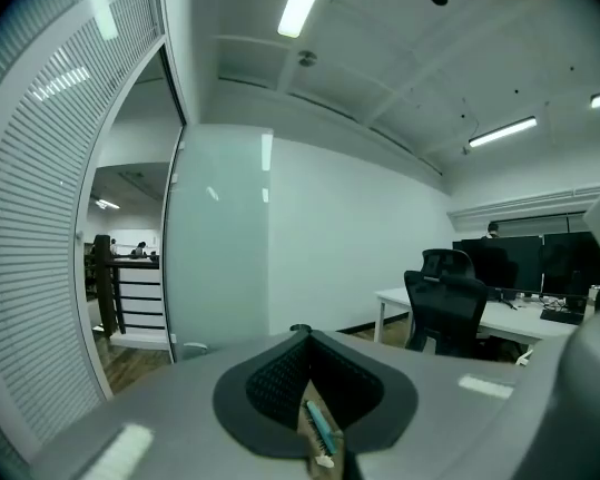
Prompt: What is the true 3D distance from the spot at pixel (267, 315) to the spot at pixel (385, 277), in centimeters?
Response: The actual distance between the spot at pixel (267, 315) and the spot at pixel (385, 277) is close to 179 cm.

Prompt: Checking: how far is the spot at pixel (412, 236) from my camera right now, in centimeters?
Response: The spot at pixel (412, 236) lies at roughly 255 cm from the camera.

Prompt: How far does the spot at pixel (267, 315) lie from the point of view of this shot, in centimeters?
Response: Measured from the camera, the spot at pixel (267, 315) is 141 cm away.

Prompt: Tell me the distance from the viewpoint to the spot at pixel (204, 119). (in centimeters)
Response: The depth of the spot at pixel (204, 119) is 182 cm.

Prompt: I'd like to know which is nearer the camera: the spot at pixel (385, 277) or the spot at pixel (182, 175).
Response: Out of the spot at pixel (385, 277) and the spot at pixel (182, 175), closest to the camera is the spot at pixel (182, 175).

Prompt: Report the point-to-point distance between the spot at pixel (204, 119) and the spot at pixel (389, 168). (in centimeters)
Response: The vector from the spot at pixel (204, 119) to the spot at pixel (389, 168) has a length of 295 cm.

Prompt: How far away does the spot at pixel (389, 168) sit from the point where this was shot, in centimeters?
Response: In this image, the depth of the spot at pixel (389, 168) is roughly 258 cm.

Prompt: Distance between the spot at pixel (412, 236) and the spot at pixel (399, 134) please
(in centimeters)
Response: The spot at pixel (412, 236) and the spot at pixel (399, 134) are 222 cm apart.

